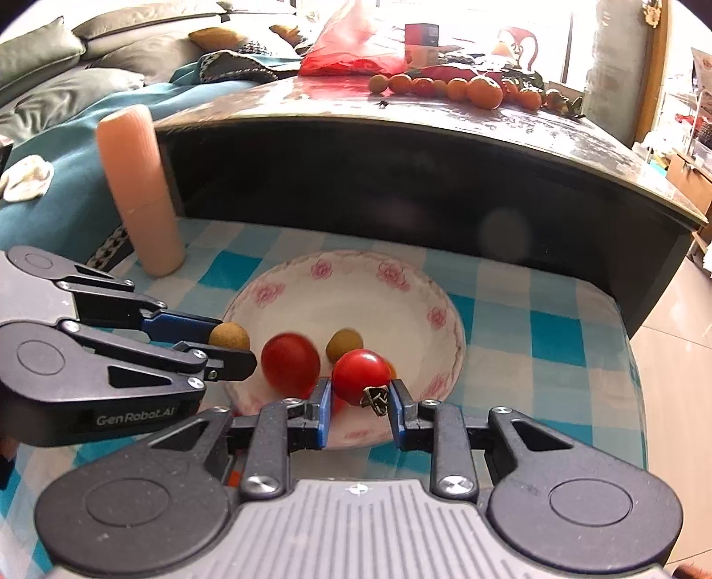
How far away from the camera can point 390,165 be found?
28.6cm

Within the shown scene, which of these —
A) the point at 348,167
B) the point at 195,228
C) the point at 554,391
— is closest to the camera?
the point at 554,391

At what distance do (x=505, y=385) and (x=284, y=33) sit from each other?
183.3 cm

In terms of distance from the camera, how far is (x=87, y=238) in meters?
0.285

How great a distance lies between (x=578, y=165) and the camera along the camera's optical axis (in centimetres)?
21.6

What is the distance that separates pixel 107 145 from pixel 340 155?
9.01 inches

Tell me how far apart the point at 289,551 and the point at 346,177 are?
0.317 metres

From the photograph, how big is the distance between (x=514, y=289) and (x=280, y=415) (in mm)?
286

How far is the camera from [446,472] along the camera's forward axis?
0.201 ft

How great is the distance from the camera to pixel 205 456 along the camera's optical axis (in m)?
0.062

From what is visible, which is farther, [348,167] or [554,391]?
[348,167]

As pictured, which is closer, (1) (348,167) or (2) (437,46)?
(1) (348,167)

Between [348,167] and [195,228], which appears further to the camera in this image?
[195,228]

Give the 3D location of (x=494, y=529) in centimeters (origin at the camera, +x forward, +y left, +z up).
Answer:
(4.4, -2.3, -3.7)

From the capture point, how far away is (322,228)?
0.369 metres

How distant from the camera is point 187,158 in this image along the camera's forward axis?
33.8cm

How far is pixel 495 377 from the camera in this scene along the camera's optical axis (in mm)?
244

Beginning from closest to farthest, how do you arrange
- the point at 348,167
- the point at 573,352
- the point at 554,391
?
1. the point at 554,391
2. the point at 573,352
3. the point at 348,167

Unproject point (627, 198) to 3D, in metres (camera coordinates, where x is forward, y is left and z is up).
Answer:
(0.216, -0.247, 0.101)

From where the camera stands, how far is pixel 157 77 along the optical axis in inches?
29.48

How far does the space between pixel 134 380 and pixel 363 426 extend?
14.8 cm

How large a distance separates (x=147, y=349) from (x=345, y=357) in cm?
8.6

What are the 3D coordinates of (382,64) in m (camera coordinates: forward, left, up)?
(0.575, -0.054, 0.529)
